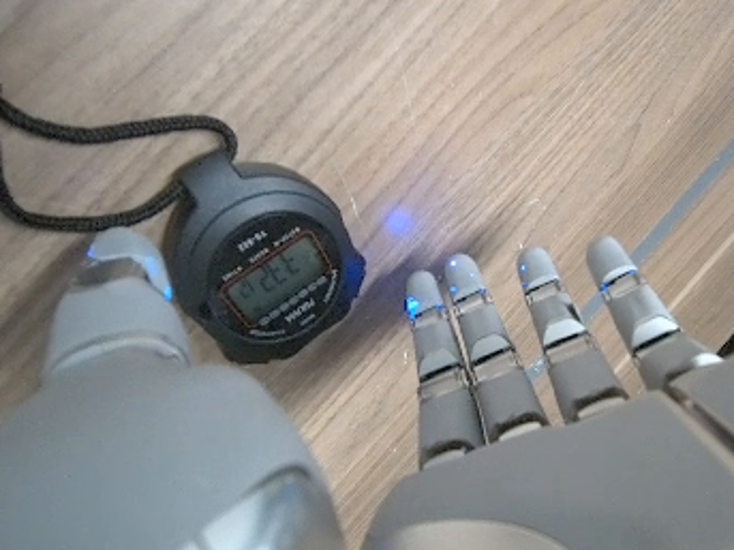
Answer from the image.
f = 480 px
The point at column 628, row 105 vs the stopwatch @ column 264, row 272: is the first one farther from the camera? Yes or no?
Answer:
Yes
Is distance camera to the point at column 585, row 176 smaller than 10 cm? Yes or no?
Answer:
No
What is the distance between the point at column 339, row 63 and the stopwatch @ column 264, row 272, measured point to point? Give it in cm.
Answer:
~6.8 cm
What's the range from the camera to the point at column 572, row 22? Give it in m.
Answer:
~0.201 m
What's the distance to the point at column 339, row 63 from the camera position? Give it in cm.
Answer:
~16.8 cm
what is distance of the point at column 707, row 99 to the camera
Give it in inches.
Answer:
~10.5 in
